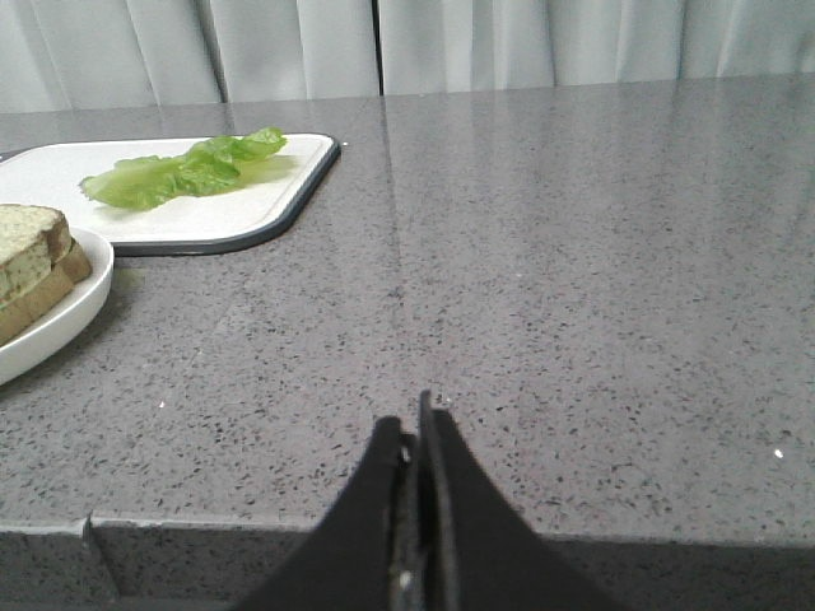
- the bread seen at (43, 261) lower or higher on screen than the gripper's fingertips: Higher.
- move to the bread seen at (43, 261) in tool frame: Left: 18.4 cm, then down: 2.6 cm, then forward: 20.1 cm.
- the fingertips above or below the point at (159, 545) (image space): Above.
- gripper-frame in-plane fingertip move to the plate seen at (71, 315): Left: 15.5 cm, then down: 4.0 cm.
